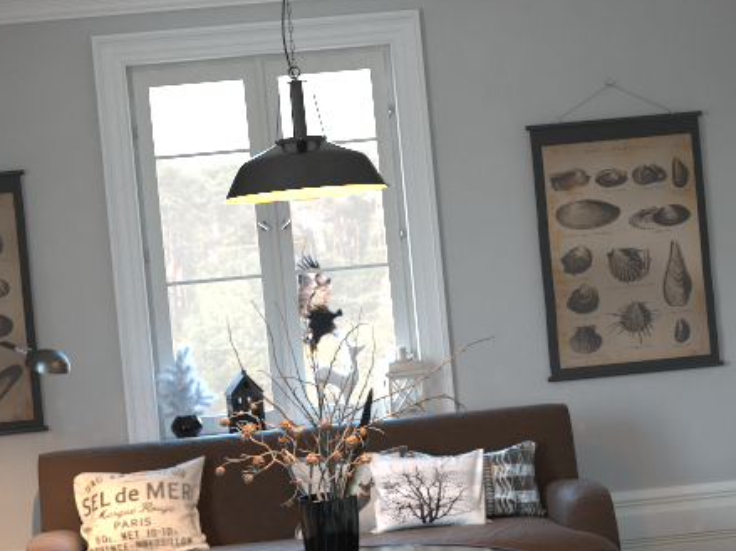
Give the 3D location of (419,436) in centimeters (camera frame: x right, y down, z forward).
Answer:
(21, 64, 595)

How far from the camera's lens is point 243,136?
6558 millimetres

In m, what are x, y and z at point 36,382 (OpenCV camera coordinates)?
(-1.44, 0.46, 6.37)

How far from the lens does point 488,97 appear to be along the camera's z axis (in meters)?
6.62

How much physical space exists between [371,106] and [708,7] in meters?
1.57

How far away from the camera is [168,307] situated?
21.4 ft

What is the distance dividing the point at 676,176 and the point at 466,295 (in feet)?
3.50

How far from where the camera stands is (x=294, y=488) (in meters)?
5.87

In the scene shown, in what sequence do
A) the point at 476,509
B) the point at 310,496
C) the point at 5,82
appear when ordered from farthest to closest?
the point at 5,82
the point at 476,509
the point at 310,496

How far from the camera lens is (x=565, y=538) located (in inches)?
210

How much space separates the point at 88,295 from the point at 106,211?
37 cm

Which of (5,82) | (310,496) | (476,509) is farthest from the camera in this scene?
(5,82)

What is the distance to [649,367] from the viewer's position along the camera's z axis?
261 inches

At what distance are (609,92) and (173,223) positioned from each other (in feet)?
6.62

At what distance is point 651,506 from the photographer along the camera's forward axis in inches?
261

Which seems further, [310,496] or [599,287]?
[599,287]

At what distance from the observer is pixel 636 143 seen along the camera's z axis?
21.8 ft

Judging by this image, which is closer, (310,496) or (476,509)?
(310,496)

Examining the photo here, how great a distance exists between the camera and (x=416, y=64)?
6.55 m

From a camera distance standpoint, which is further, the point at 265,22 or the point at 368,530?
the point at 265,22

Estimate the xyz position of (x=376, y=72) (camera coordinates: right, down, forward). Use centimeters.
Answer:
(4, -90, 661)

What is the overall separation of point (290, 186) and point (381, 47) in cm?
257

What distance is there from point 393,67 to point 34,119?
1.58m
